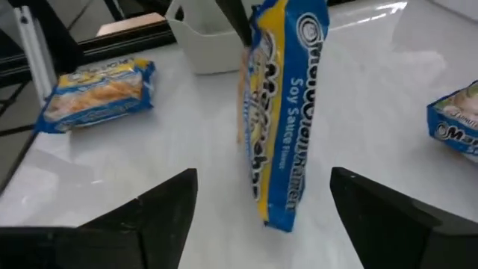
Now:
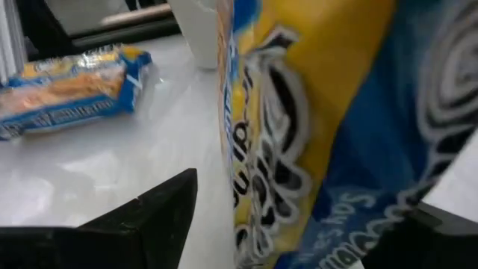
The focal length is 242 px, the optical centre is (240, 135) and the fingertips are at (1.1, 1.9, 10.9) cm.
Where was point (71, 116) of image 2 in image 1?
[109, 114]
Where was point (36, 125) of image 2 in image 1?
[84, 122]
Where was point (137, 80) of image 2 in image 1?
[149, 84]
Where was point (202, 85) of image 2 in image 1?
[197, 86]
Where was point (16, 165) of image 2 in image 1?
[70, 151]
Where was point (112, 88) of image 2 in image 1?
[137, 92]
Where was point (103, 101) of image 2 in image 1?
[132, 102]
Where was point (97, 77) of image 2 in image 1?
[124, 84]
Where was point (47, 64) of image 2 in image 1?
[79, 76]
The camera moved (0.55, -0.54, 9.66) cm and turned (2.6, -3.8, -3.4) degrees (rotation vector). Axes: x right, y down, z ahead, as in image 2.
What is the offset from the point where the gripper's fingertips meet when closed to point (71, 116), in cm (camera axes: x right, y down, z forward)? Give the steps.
Same point in image 1: (109, 114)
Lens distortion: small
Without the rotation = (109, 114) rotated by (-2.6, 3.8, 3.4) degrees = (131, 119)
Shift in x = 131 - 71 = 60 px
Pixels from centre = 131 - 240 = -109 px
Depth = (focal length * move right - pixels from centre * move ahead) / shift = (242 * 0.55 - (-109) * 9.66) / 60 = (133.1 - (-1052.94)) / 60 = 1186.04 / 60 = 19.8 cm
Right of the camera: about -14.0 cm
Down from the camera: about -1.6 cm
From the fingertips = (right, down, depth) - fingertips = (-14.0, -1.6, 19.8) - (1.1, 1.9, 10.9) = (-15.1, -3.5, 8.9) cm
Would the fingertips close on that exact spot? no
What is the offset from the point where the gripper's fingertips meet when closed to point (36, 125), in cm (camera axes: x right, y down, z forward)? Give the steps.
Same point in image 1: (84, 122)
Lens distortion: small
Without the rotation = (84, 122) rotated by (-2.6, 3.8, 3.4) degrees = (107, 125)
Shift in x = 107 - 36 = 71 px
Pixels from centre = 107 - 240 = -133 px
Depth = (focal length * move right - pixels from centre * move ahead) / shift = (242 * 0.55 - (-133) * 9.66) / 71 = (133.1 - (-1284.78)) / 71 = 1417.88 / 71 = 20.0 cm
Right of the camera = (x - centre x) * depth / focal length = (36 - 240) * 20.0 / 242 = -16.9 cm
Down from the camera = (y - centre y) * depth / focal length = (125 - 135) * 20.0 / 242 = -0.8 cm
From the fingertips = (right, down, depth) - fingertips = (-16.9, -0.8, 20.0) - (1.1, 1.9, 10.9) = (-18.0, -2.7, 9.1) cm
Would the fingertips close on that exact spot? no
